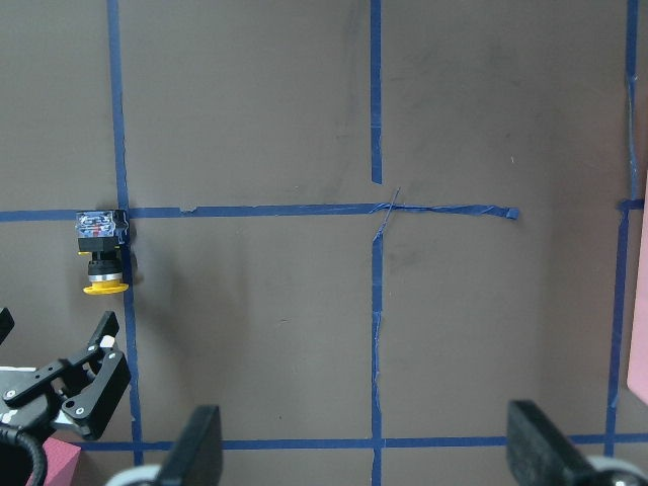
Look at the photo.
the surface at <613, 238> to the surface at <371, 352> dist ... 25.7 centimetres
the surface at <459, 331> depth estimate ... 46.1 centimetres
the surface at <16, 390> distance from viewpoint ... 30.8 centimetres
